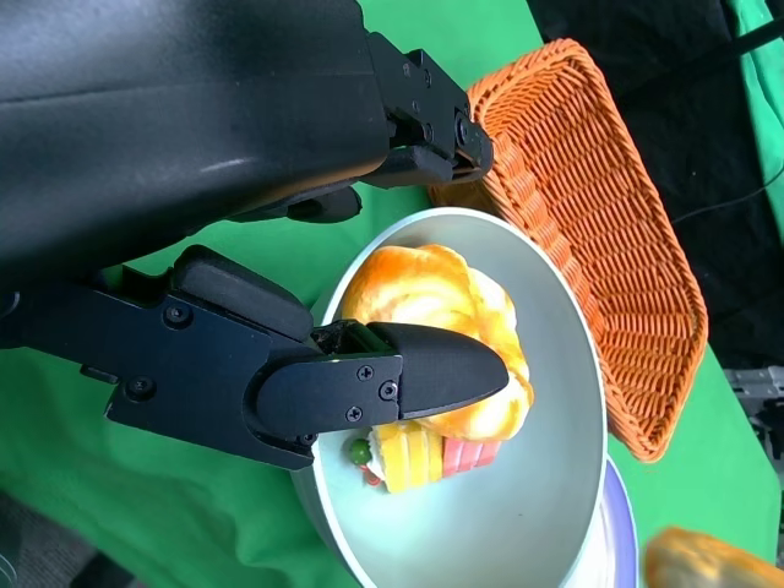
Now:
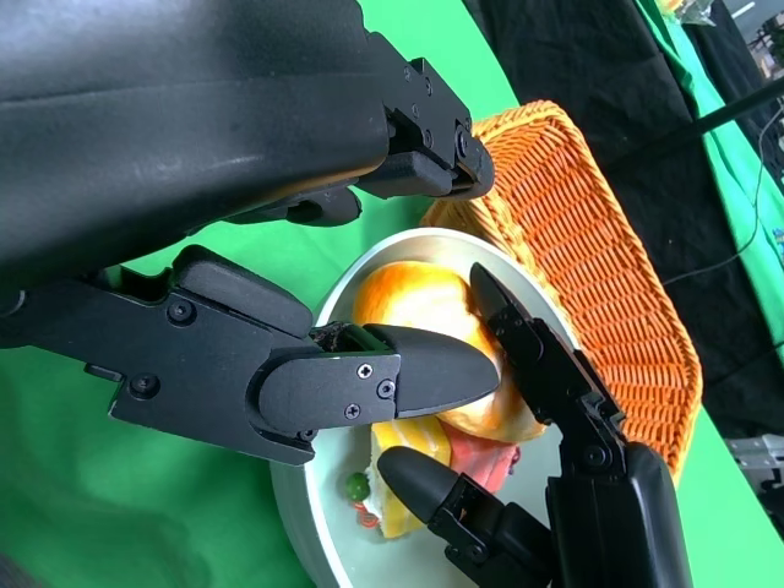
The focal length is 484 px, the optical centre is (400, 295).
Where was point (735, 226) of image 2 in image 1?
[765, 157]
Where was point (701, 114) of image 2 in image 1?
[742, 31]
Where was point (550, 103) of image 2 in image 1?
[570, 41]
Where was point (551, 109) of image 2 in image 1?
[571, 48]
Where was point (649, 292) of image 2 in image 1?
[662, 242]
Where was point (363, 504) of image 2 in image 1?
[366, 466]
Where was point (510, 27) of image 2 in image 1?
out of view
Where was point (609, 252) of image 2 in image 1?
[624, 202]
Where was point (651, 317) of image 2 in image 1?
[661, 268]
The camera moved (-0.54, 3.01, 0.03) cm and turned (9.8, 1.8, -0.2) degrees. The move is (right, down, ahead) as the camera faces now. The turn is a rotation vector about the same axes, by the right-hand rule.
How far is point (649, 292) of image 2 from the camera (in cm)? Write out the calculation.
In image 1: (662, 242)
Lens distortion: small
With the camera's turn undone = (662, 242) rotated by (-9.8, -1.8, 0.2) degrees = (642, 326)
Disparity in y = 326 - 292 = 34 px
Pixels from centre = 326 - 295 = 31 px
Depth = (focal length · move down - pixels from centre · move ahead) / disparity = (484 · 3.01 - 31 · 0.03) / 34 = (1456.84 - 0.93) / 34 = 1455.91 / 34 = 42.8 cm
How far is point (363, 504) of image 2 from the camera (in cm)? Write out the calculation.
In image 1: (366, 466)
Lens distortion: small
With the camera's turn undone = (366, 466) rotated by (-9.8, -1.8, 0.2) degrees = (346, 567)
Disparity in y = 567 - 504 = 63 px
Pixels from centre = 567 - 295 = 272 px
Depth = (focal length · move down - pixels from centre · move ahead) / disparity = (484 · 3.01 - 272 · 0.03) / 63 = (1456.84 - 8.16) / 63 = 1448.68 / 63 = 23.0 cm
